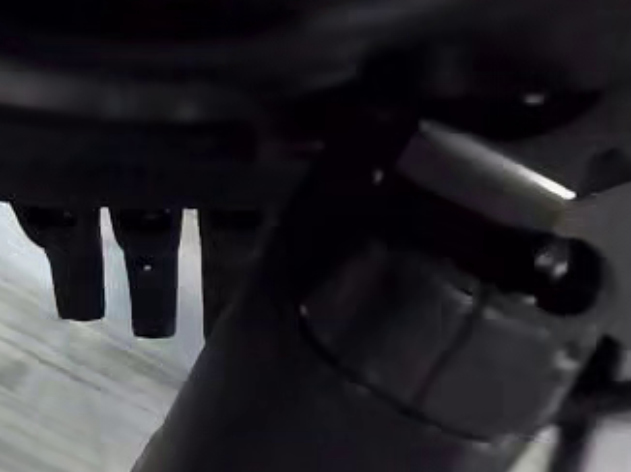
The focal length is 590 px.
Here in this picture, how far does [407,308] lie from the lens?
0.057 metres

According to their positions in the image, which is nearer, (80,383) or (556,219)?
(556,219)

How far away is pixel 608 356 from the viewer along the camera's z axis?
73.8cm

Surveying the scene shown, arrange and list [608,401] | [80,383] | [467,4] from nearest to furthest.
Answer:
1. [467,4]
2. [80,383]
3. [608,401]

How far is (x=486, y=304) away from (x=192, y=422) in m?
0.040

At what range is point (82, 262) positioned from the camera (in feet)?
0.454

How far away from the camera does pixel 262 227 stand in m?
0.121

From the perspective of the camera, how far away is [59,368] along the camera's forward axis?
1.873ft

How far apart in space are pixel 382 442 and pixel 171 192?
4.8cm

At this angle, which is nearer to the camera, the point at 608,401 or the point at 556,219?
the point at 556,219

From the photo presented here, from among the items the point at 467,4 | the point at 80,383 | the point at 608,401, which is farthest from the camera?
the point at 608,401

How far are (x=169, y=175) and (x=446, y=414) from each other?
4.9 cm

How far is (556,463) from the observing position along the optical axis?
68.7 cm

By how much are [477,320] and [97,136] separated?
4.5 centimetres

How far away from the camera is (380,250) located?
0.058 m

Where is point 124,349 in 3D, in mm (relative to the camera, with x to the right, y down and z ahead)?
(-203, 121, 597)

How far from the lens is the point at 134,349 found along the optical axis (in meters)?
0.600

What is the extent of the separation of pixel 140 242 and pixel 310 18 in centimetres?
9.9

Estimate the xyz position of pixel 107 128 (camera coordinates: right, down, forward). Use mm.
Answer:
(-23, -12, 64)

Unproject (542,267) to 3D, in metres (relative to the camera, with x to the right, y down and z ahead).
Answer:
(0.021, 0.003, 0.056)

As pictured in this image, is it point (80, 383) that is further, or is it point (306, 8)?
point (80, 383)

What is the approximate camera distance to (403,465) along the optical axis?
6.2 centimetres
